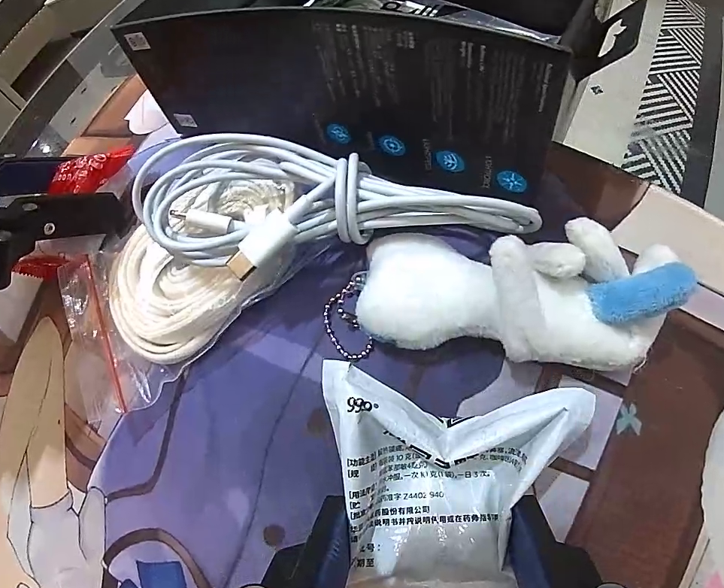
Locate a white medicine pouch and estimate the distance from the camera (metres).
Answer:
(446,448), 0.109 metres

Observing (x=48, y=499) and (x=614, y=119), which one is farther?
(x=614, y=119)

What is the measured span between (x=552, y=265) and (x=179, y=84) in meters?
0.165

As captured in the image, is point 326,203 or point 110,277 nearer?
point 326,203

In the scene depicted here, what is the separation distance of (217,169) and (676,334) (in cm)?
16.4

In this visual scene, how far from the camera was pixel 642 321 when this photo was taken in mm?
117

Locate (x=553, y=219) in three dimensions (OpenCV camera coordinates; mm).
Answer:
(67, -29, 156)

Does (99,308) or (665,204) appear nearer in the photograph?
(665,204)

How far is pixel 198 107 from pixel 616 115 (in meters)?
0.752

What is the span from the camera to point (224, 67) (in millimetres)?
154

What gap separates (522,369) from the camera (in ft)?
0.452

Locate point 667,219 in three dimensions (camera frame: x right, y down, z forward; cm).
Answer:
(11.4, -3.5, 14.8)

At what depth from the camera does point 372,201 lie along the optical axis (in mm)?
132

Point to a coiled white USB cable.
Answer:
[334,200]

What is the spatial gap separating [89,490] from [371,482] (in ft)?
0.419

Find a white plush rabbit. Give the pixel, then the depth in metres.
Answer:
(484, 305), 0.128 metres

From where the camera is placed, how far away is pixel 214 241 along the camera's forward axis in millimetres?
135

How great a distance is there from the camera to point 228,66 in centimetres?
15.4

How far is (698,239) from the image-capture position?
0.469 ft

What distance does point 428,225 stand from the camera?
14.2cm
